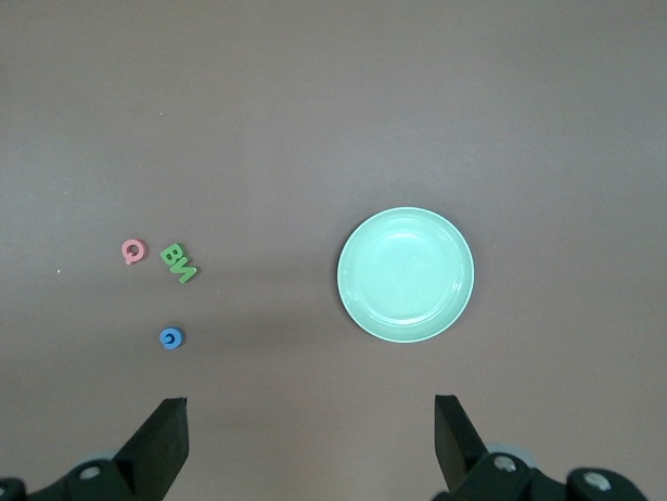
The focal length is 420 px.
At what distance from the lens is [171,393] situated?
25.41 inches

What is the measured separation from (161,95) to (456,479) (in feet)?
2.07

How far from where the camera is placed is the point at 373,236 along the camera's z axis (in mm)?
616

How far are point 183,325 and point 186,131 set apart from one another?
28.7 centimetres

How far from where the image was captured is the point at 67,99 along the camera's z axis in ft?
1.98

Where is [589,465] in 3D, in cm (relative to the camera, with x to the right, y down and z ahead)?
(40.6, 34.2, 65.3)

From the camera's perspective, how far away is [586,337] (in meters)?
0.64

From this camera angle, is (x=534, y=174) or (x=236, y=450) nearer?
(x=534, y=174)

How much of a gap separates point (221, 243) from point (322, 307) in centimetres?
17.8

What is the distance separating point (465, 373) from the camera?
642mm

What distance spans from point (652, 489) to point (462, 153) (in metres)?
0.61

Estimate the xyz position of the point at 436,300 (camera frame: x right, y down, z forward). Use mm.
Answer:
(154, 76, 625)

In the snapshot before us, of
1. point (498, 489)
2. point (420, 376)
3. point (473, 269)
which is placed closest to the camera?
point (498, 489)

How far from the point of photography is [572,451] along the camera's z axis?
2.137 ft

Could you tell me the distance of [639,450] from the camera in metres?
0.65

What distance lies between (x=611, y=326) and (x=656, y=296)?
0.08 metres

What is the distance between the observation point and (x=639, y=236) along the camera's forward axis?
623mm

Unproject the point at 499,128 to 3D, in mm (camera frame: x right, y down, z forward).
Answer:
(243, -178, 608)

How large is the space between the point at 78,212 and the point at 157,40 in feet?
0.90

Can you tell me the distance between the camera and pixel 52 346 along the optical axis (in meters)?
0.64

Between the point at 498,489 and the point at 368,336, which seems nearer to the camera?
the point at 498,489

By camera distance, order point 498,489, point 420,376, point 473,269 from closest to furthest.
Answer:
1. point 498,489
2. point 473,269
3. point 420,376
